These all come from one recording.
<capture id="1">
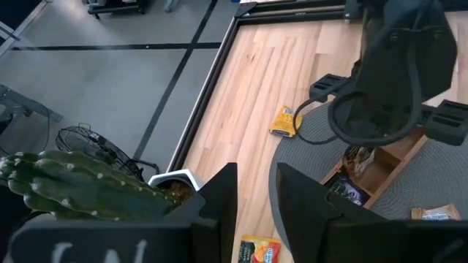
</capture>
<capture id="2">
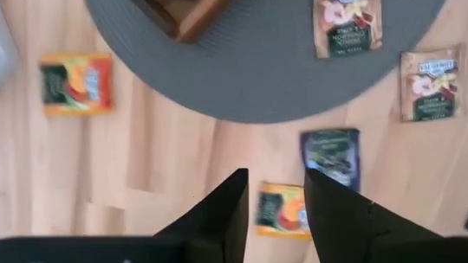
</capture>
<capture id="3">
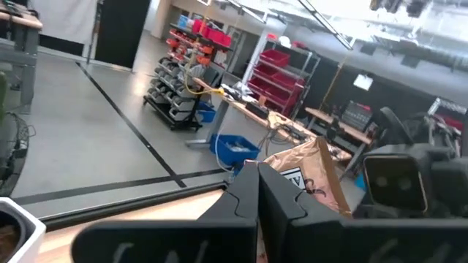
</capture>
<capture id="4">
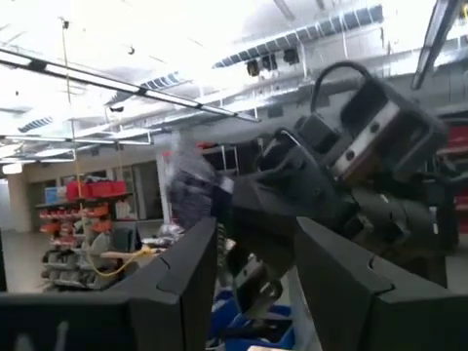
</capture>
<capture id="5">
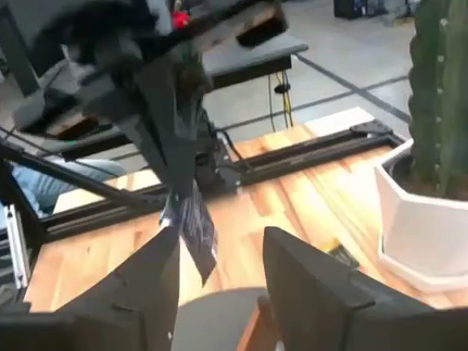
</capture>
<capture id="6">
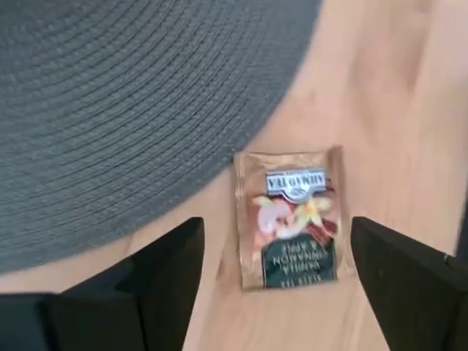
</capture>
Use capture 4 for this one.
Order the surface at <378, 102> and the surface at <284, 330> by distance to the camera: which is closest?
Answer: the surface at <378, 102>
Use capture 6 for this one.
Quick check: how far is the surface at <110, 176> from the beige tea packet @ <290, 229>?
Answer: about 0.10 m
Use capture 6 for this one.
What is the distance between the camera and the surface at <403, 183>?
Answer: about 0.19 m
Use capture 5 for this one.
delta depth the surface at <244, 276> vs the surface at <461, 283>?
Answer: about 0.07 m
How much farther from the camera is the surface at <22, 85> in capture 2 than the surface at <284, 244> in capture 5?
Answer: 0.22 m
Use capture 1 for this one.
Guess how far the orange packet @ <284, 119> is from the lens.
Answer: about 0.53 m
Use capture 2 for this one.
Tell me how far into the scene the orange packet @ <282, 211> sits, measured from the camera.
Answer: about 0.33 m
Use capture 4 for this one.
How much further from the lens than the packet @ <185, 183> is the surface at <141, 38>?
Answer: about 3.43 m
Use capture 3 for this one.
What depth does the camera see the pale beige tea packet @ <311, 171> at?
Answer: about 0.10 m
